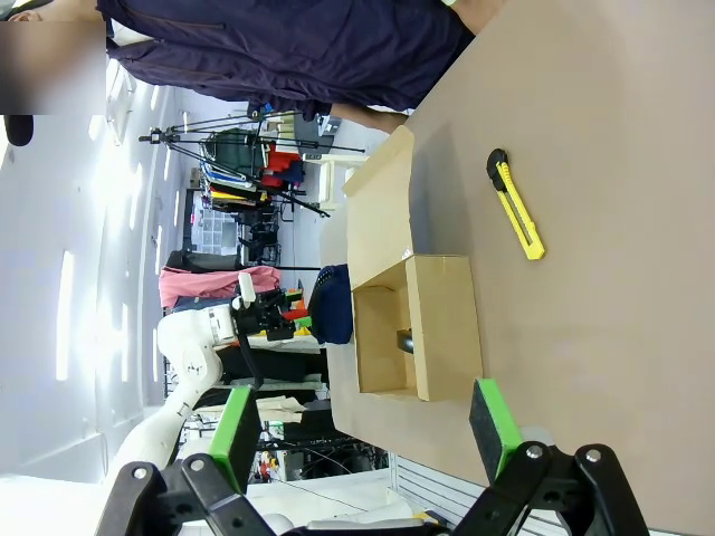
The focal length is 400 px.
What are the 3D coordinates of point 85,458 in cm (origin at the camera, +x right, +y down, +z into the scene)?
(-257.9, 172.6, 292.9)

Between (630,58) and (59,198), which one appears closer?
(630,58)

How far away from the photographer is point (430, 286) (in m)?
0.49

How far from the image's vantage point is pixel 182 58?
1.811 feet

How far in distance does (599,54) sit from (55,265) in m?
3.73

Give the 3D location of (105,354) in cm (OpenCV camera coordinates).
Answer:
(-287.5, 89.7, 392.3)

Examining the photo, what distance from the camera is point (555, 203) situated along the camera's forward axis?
376mm

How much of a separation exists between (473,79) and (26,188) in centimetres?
314.8

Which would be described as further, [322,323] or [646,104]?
[322,323]

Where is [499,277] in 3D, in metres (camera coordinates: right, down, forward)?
(0.168, 0.002, 0.464)

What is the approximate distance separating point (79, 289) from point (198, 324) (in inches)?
135.69

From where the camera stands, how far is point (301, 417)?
215.0 cm

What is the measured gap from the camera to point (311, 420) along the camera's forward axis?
232.0cm

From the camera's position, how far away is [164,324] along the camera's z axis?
2.659 ft

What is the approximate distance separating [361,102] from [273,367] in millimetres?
1680

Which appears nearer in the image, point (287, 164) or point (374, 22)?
point (374, 22)

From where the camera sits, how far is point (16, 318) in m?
2.08

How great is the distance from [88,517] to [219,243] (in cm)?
428.1

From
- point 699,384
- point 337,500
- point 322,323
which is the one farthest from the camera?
point 337,500

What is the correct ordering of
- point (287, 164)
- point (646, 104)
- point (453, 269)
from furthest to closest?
1. point (287, 164)
2. point (453, 269)
3. point (646, 104)

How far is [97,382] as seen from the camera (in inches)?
142.20

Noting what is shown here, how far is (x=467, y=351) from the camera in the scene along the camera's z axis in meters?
0.49

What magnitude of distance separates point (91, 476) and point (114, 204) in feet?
10.37
